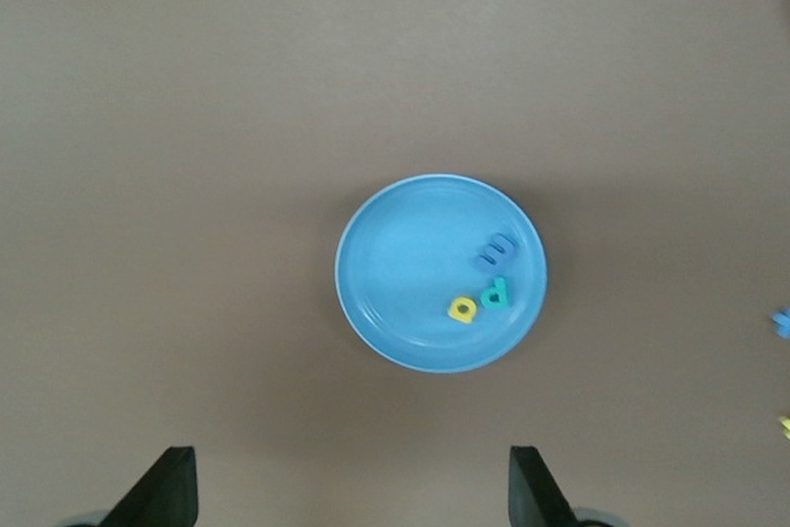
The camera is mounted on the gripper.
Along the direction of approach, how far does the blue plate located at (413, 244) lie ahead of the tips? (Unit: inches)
13.9 in along the approach axis.
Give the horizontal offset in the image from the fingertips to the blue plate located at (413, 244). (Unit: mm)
About 34 mm right.
